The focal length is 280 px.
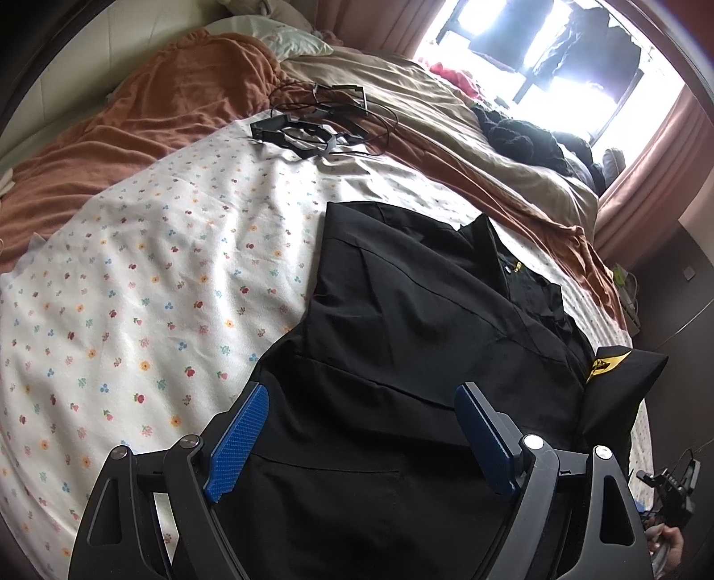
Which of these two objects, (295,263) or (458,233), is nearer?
(295,263)

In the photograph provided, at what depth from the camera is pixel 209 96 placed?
1.191 feet

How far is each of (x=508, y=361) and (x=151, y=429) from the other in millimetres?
336

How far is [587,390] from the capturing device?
11.54 inches

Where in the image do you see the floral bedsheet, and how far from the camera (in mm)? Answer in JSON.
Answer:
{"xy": [147, 286], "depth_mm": 174}

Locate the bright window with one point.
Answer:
[551,93]

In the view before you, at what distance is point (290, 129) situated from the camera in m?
0.399

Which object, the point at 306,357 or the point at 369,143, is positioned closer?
the point at 306,357

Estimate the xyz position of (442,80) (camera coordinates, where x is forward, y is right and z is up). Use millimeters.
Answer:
(924, 397, 1095)

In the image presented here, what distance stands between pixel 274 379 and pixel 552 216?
889 millimetres

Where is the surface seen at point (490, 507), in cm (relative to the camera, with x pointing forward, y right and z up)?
(16.3, 10.8, -16.3)

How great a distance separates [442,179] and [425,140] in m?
0.122

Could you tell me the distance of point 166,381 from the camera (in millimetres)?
146

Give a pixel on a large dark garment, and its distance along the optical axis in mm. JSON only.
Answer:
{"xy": [402, 339], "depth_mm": 224}

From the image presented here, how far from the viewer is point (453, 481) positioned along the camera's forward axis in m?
0.170

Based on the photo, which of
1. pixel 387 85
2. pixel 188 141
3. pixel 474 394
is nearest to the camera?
pixel 474 394

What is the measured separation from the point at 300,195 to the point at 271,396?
0.815ft

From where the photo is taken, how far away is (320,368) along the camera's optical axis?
0.592 feet

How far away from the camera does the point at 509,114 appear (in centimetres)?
115.1

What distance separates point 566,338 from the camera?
369 millimetres
